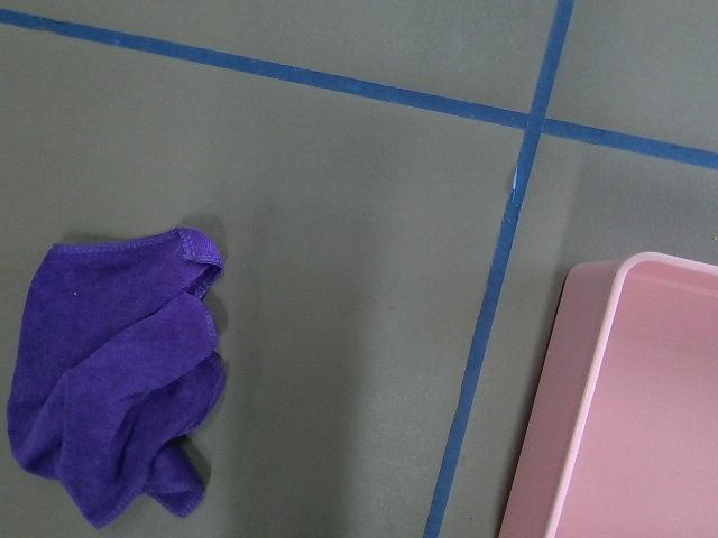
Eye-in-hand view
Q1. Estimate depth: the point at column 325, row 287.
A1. I'd estimate 35.2 centimeters.

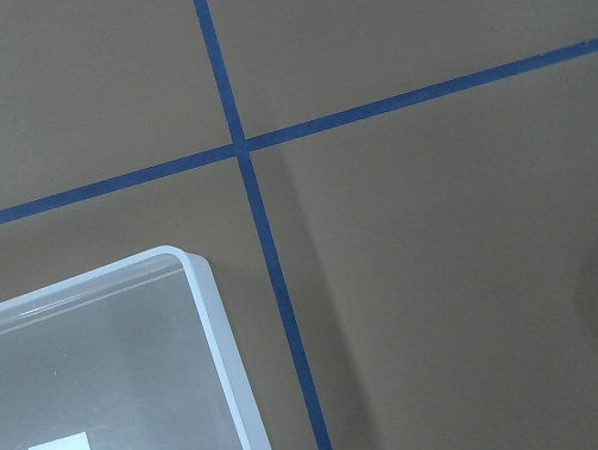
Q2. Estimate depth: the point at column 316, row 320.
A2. I'd estimate 41.1 centimeters.

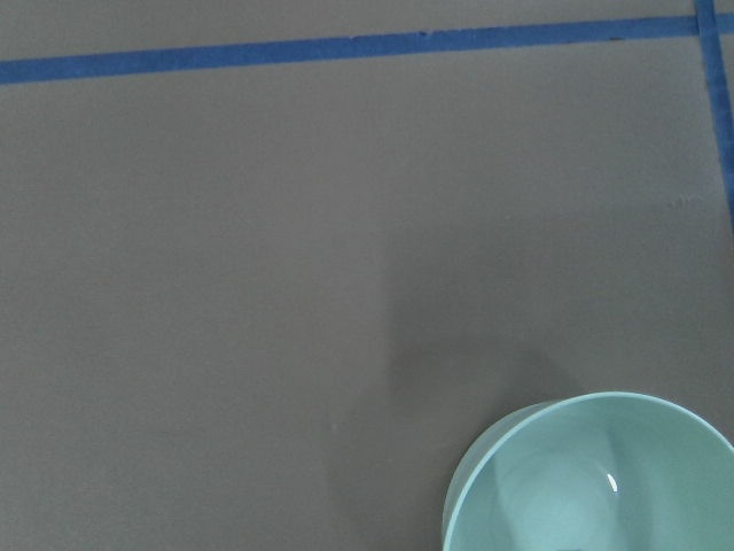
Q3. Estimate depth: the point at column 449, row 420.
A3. I'd estimate 22.2 centimeters.

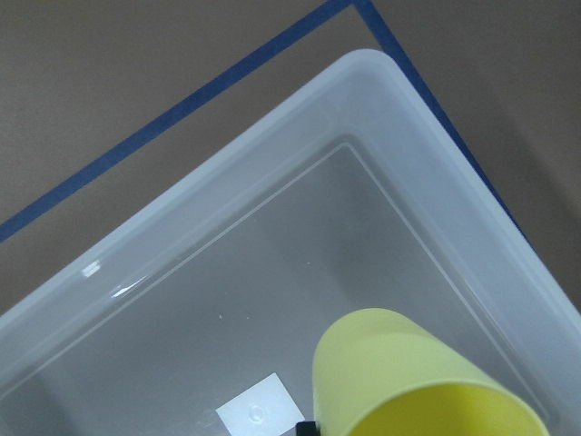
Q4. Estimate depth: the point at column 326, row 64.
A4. I'd estimate 25.8 centimeters.

